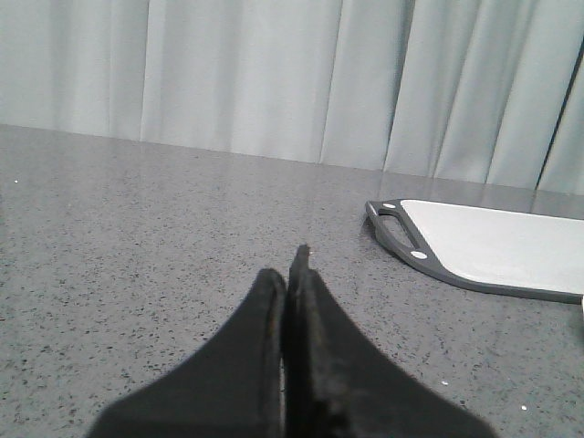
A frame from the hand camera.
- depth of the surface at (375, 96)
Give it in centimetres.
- Estimated at 76.1 centimetres.
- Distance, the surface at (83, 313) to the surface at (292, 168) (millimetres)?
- Close to 488 millimetres.
